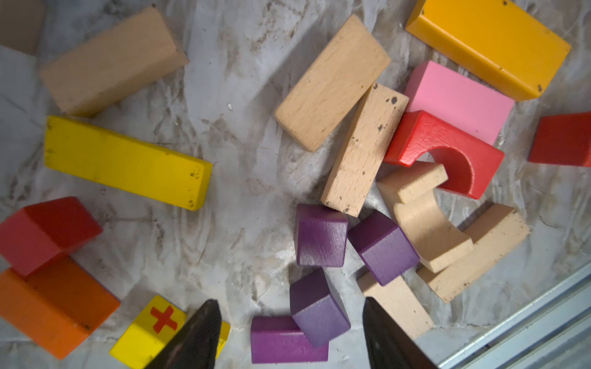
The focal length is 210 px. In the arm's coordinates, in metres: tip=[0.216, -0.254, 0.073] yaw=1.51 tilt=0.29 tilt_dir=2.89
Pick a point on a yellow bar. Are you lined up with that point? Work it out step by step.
Yellow bar: pixel (128, 163)
Going straight down, the gripper lands at: (288, 247)
Offset right in the image ≈ -0.093 m
Offset up in the image ≈ 0.060 m
Image right, in the arm's axes = (cos(yaw), sin(yaw)) = (cos(1.51), sin(1.51)) = (0.061, 0.998)
Image up, in the arm's axes = (-sin(yaw), cos(yaw)) = (-0.998, 0.061)
Move = offset right · image right + offset up · image up = -0.093 · (0.061, 0.998) + 0.060 · (-0.998, 0.061) = (-0.066, -0.089) m
Goal = tip + move = (0.216, -0.254) + (-0.066, -0.089) = (0.150, -0.343) m
Length of the move = √((-0.066)² + (-0.089)²) = 0.111 m
Lined up (within 0.02 m)? 0.111 ≥ 0.02, so no
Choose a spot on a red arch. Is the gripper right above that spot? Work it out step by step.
Red arch: pixel (448, 150)
Going straight down, the gripper lands at: (288, 247)
Offset right in the image ≈ 0.094 m
Offset up in the image ≈ 0.067 m
Image right, in the arm's axes = (cos(yaw), sin(yaw)) = (cos(1.51), sin(1.51)) = (0.061, 0.998)
Image up, in the arm's axes = (-sin(yaw), cos(yaw)) = (-0.998, 0.061)
Move = offset right · image right + offset up · image up = 0.094 · (0.061, 0.998) + 0.067 · (-0.998, 0.061) = (-0.061, 0.098) m
Goal = tip + move = (0.216, -0.254) + (-0.061, 0.098) = (0.155, -0.156) m
Length of the move = √((-0.061)² + 0.098²) = 0.115 m
Lined up (within 0.02 m)? 0.115 ≥ 0.02, so no
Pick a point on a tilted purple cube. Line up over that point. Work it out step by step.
Tilted purple cube: pixel (316, 307)
Going straight down, the gripper lands at: (288, 247)
Offset right in the image ≈ 0.018 m
Offset up in the image ≈ -0.026 m
Image right, in the arm's axes = (cos(yaw), sin(yaw)) = (cos(1.51), sin(1.51)) = (0.061, 0.998)
Image up, in the arm's axes = (-sin(yaw), cos(yaw)) = (-0.998, 0.061)
Move = offset right · image right + offset up · image up = 0.018 · (0.061, 0.998) + (-0.026) · (-0.998, 0.061) = (0.027, 0.016) m
Goal = tip + move = (0.216, -0.254) + (0.027, 0.016) = (0.243, -0.238) m
Length of the move = √(0.027² + 0.016²) = 0.031 m
Lined up to begin with (within 0.02 m)? 0.031 ≥ 0.02, so no
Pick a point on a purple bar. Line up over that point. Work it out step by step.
Purple bar: pixel (284, 340)
Going straight down, the gripper lands at: (288, 247)
Offset right in the image ≈ -0.003 m
Offset up in the image ≈ -0.062 m
Image right, in the arm's axes = (cos(yaw), sin(yaw)) = (cos(1.51), sin(1.51)) = (0.061, 0.998)
Image up, in the arm's axes = (-sin(yaw), cos(yaw)) = (-0.998, 0.061)
Move = offset right · image right + offset up · image up = -0.003 · (0.061, 0.998) + (-0.062) · (-0.998, 0.061) = (0.062, -0.007) m
Goal = tip + move = (0.216, -0.254) + (0.062, -0.007) = (0.278, -0.261) m
Length of the move = √(0.062² + (-0.007)²) = 0.062 m
Lined up to begin with (within 0.02 m)? 0.062 ≥ 0.02, so no
